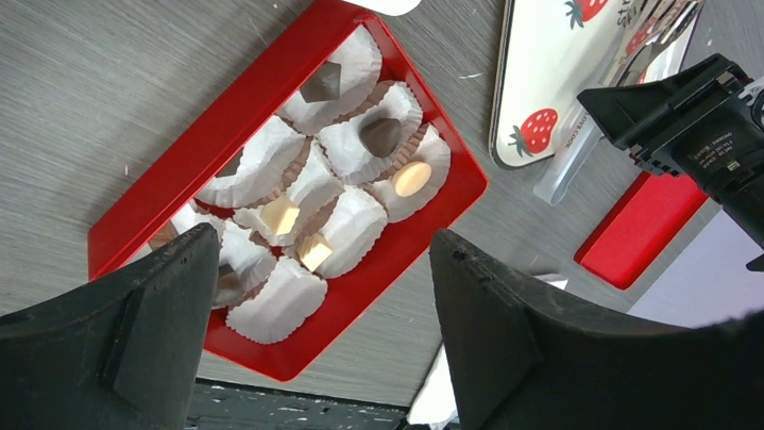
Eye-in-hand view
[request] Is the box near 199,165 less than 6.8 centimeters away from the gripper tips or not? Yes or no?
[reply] no
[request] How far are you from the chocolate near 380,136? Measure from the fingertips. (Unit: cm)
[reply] 22.5 centimeters
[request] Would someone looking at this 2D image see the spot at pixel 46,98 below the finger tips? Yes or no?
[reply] no
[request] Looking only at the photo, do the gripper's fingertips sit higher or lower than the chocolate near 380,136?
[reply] lower
